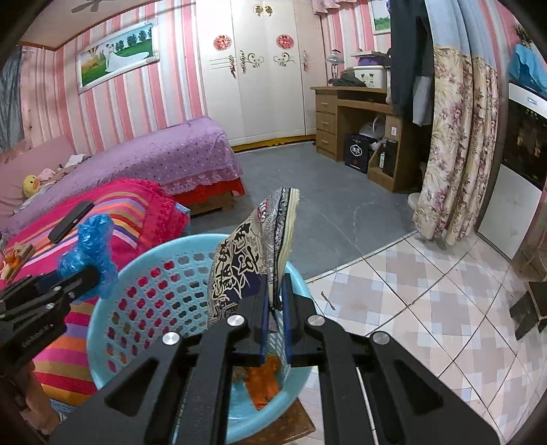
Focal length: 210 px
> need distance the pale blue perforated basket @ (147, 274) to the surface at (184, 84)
299.4 centimeters.
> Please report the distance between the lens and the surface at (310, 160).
200.1 centimeters.
